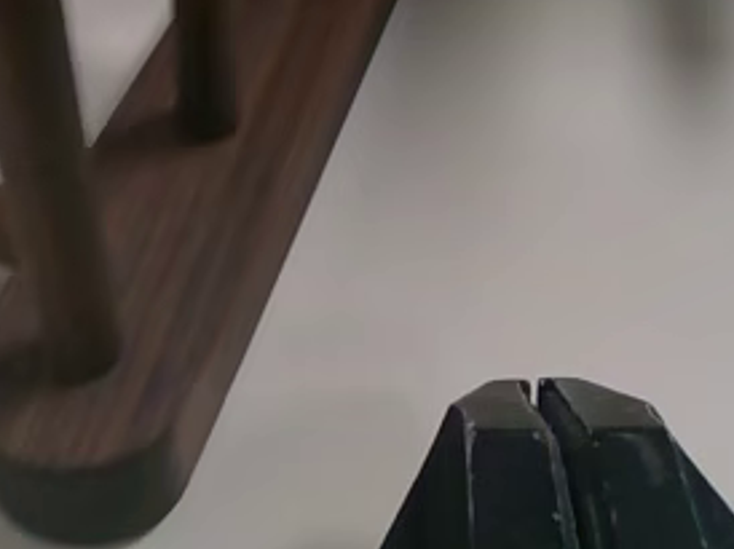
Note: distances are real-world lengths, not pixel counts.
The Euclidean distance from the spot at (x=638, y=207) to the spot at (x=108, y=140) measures 3 in.
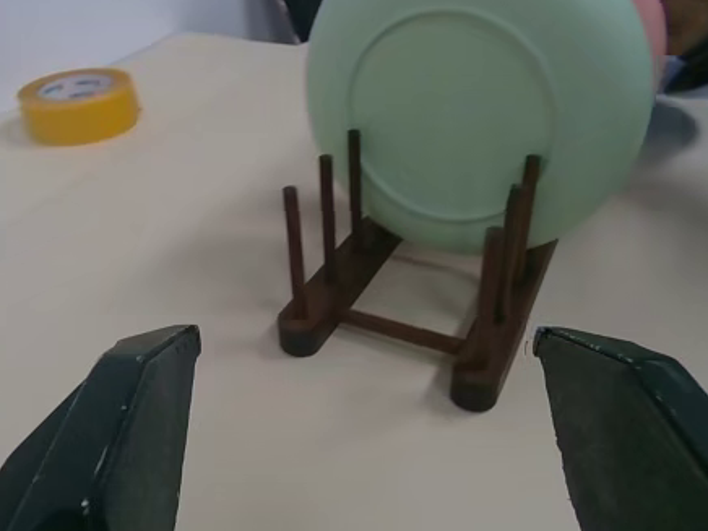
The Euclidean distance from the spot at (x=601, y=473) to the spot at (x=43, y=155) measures 22 in.
